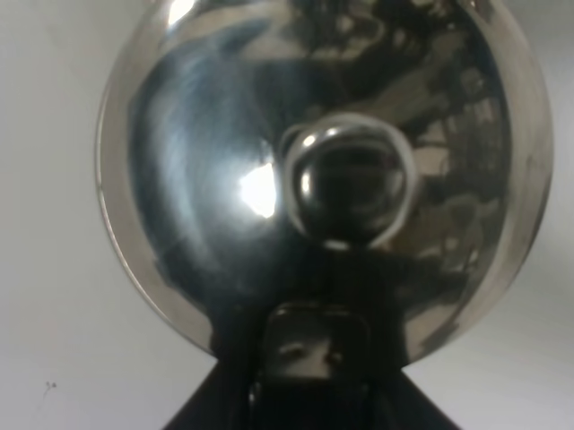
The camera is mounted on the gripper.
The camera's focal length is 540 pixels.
point (39, 191) to point (61, 394) dist (m) ... 0.095
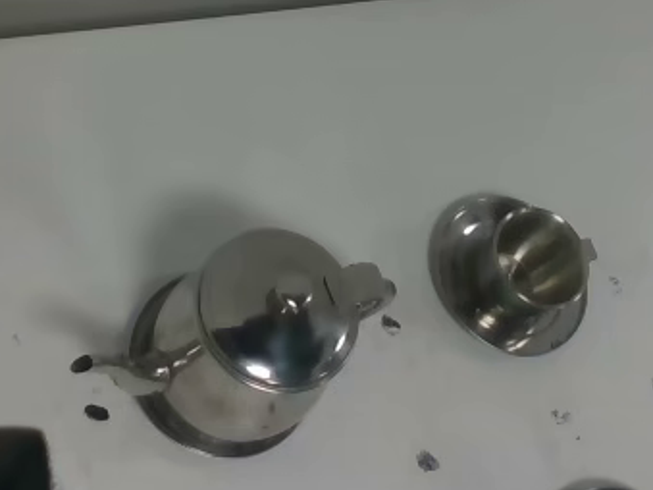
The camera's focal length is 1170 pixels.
point (31, 261) to point (316, 265) dist (m) ... 0.151
